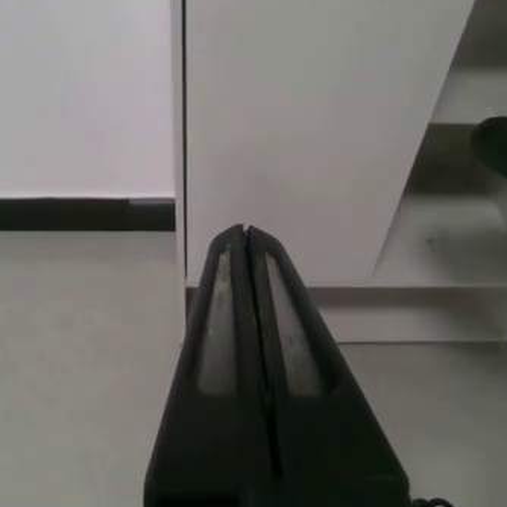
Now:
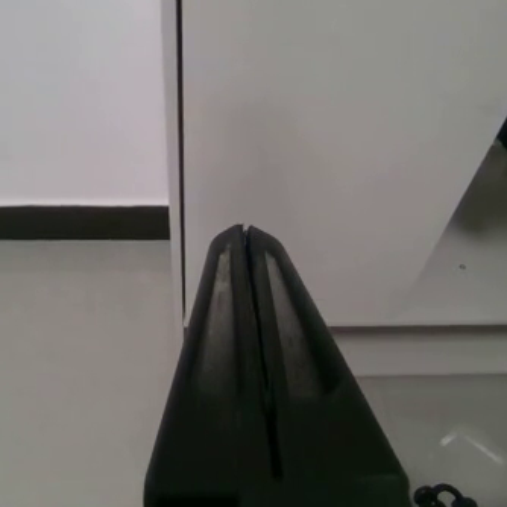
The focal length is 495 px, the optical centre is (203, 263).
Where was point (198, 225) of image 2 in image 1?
[200, 185]
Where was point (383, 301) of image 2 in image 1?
[357, 260]
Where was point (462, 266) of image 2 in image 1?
[428, 239]
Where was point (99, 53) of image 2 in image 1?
[114, 60]
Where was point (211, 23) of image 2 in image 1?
[212, 14]
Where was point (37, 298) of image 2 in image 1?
[54, 277]
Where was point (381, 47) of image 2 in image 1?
[340, 33]
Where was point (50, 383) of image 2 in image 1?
[67, 347]
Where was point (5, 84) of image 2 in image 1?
[33, 86]
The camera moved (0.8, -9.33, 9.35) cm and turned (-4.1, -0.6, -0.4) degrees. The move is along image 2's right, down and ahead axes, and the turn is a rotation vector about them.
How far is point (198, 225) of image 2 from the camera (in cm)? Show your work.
Match in image 1: (200, 185)
Lens distortion: small
With the camera's turn undone = (200, 185) rotated by (4.1, 0.6, 0.4) degrees = (206, 148)
Shift in y = 148 − 225 = -77 px
Pixels from centre = 148 − 263 = -115 px
Depth = (focal length × move down − pixels from centre × move ahead) / shift = (495 × (-9.33) − (-115) × 9.35) / (-77) = (-4618.35 − (-1075.25)) / (-77) = -3543.1 / (-77) = 46.0 cm
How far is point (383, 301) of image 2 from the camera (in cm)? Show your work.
Match in image 1: (357, 260)
Lens distortion: small
With the camera's turn undone = (357, 260) rotated by (4.1, 0.6, 0.4) degrees = (363, 226)
Shift in y = 226 − 301 = -75 px
Pixels from centre = 226 − 263 = -37 px
Depth = (focal length × move down − pixels from centre × move ahead) / shift = (495 × (-9.33) − (-37) × 9.35) / (-75) = (-4618.35 − (-345.95)) / (-75) = -4272.4 / (-75) = 57.0 cm
